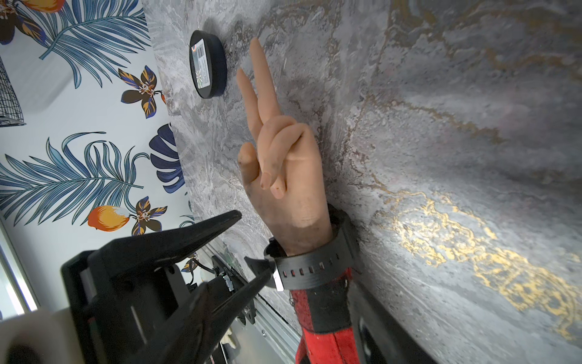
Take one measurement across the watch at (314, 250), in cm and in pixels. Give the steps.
True size ≈ 7.5 cm
Edges: (272, 276), (353, 228)
Size in the image = √((353 − 272)² + (276 − 228)²) = 94 px
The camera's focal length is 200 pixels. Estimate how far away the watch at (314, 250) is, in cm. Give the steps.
Depth = focal length × true size / size in the image = 200 × 7.5 / 94 = 16.0 cm
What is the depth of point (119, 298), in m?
0.12
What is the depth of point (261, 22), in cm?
20.6
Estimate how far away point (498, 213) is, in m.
0.11
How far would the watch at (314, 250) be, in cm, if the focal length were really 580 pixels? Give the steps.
Depth = focal length × true size / size in the image = 580 × 7.5 / 94 = 46.3 cm
